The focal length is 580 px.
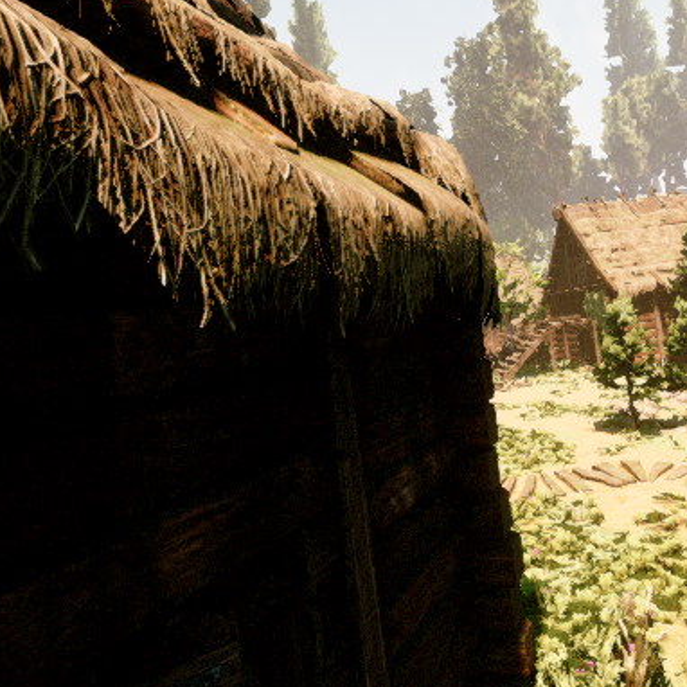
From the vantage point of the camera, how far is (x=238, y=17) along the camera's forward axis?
14.9ft

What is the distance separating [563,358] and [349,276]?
99.4ft

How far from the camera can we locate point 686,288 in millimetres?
21166

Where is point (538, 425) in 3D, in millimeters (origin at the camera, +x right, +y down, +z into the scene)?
(5919, 2423, 16739)

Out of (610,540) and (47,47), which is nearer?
(47,47)

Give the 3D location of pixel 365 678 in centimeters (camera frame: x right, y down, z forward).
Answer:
(14, 172, 311)

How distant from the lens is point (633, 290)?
892 inches

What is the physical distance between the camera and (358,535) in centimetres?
315

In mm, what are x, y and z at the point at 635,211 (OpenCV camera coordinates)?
(14348, -6508, 25989)

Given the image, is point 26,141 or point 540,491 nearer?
point 26,141

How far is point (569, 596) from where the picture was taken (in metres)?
6.43

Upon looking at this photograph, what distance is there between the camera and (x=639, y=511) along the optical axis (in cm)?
917

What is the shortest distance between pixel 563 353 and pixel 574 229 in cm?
732

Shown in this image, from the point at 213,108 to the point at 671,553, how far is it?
8160 millimetres

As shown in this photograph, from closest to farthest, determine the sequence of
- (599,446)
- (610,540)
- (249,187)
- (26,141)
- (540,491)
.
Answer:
(26,141) < (249,187) < (610,540) < (540,491) < (599,446)

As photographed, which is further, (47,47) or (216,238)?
(216,238)

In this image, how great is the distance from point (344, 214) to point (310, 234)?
280mm

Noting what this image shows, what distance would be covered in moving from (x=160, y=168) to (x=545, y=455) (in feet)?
45.9

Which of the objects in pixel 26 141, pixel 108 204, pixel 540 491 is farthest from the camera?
pixel 540 491

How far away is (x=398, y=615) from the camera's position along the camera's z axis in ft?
11.9

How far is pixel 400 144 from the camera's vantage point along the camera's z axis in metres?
3.88

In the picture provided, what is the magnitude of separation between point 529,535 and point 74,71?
30.2 feet

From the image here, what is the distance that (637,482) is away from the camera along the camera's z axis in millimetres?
10780
